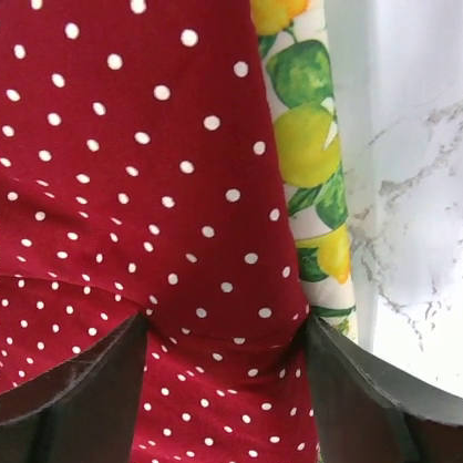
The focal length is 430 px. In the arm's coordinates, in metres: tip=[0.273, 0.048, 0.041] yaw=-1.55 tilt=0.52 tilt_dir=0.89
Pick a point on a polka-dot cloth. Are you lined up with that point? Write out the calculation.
Polka-dot cloth: at (78, 154)
Where the gripper would land: (223, 327)
Offset right in the image: about -0.043 m
Offset up in the image: about 0.058 m
Image right, in the arm's axes = (cos(yaw), sin(yaw)) = (cos(-1.55), sin(-1.55)) = (0.021, -1.000)
Image up, in the arm's axes = (-sin(yaw), cos(yaw)) = (1.000, 0.021)
Move = offset right * image right + offset up * image up = -0.043 * (0.021, -1.000) + 0.058 * (1.000, 0.021) = (0.057, 0.044) m
Target = tip + move = (0.273, 0.048) + (0.057, 0.044) = (0.330, 0.092) m
Length of the move = sqrt(0.057^2 + 0.044^2) = 0.072 m
Lined up (within 0.02 m)? 0.072 >= 0.02, so no
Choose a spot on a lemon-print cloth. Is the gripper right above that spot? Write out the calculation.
Lemon-print cloth: at (291, 32)
Where the gripper would land: (223, 327)
Offset right in the image: about 0.017 m
Offset up in the image: about 0.090 m
Image right, in the arm's axes = (cos(yaw), sin(yaw)) = (cos(-1.55), sin(-1.55)) = (0.021, -1.000)
Image up, in the arm's axes = (-sin(yaw), cos(yaw)) = (1.000, 0.021)
Move = offset right * image right + offset up * image up = 0.017 * (0.021, -1.000) + 0.090 * (1.000, 0.021) = (0.090, -0.015) m
Target = tip + move = (0.273, 0.048) + (0.090, -0.015) = (0.363, 0.033) m
Length of the move = sqrt(0.090^2 + (-0.015)^2) = 0.091 m
Lined up (within 0.02 m)? 0.091 >= 0.02, so no
